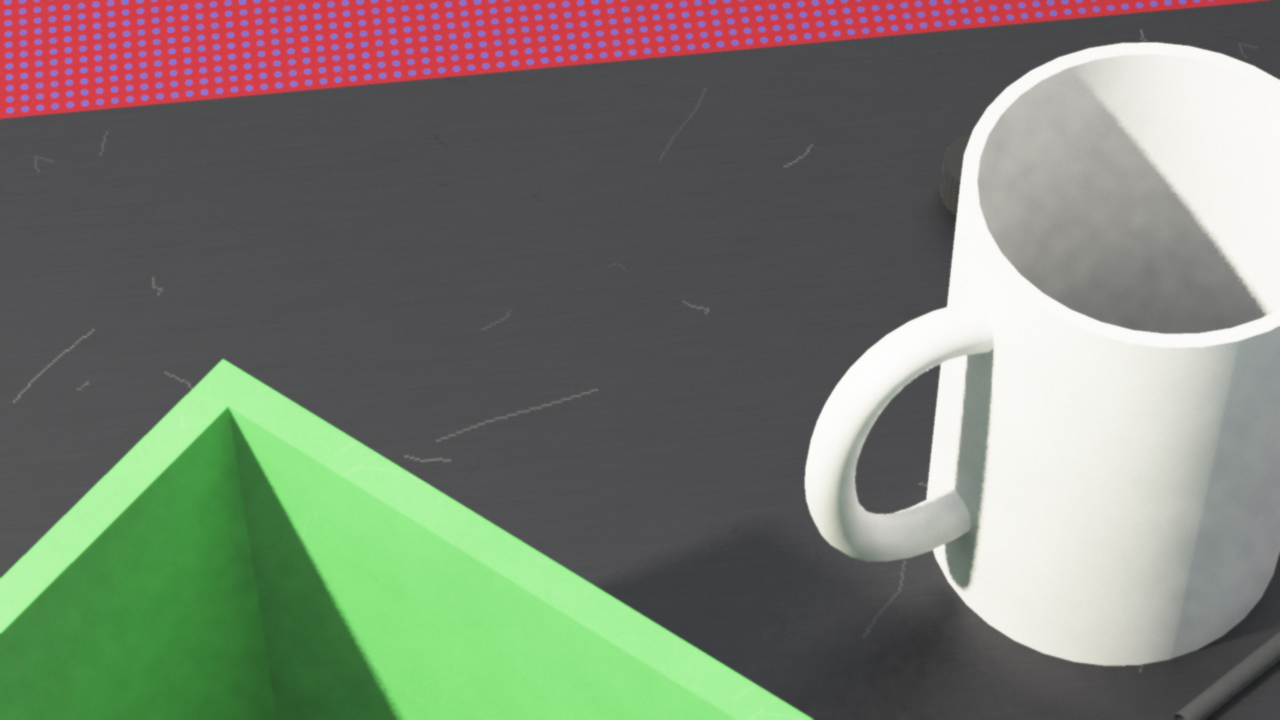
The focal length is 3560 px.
closest to cam between the mug at (1076,416) and pixel (503,221)?
the mug at (1076,416)
Is pixel (387,124) further away from the camera than pixel (508,611)? Answer yes or no.
yes
How far off is pixel (344,593) from whoever took this picture? Roughly is fine. Don't use digits.
sixty-seven centimetres
For the log: distance between pixel (503,221) and the mug at (1076,416)? Roughly is fine. Don't use digits.
nineteen centimetres
Please tell me the depth of pixel (119,625) as seen from the camera. Roughly is fine. Don't use digits.
sixty-five centimetres
How far from the camera would you say pixel (909,401) is? Roughly is fine. Don't use digits.
eighty centimetres
depth from camera for pixel (1194,552)
Roughly is fine. Don't use digits.
seventy-two centimetres
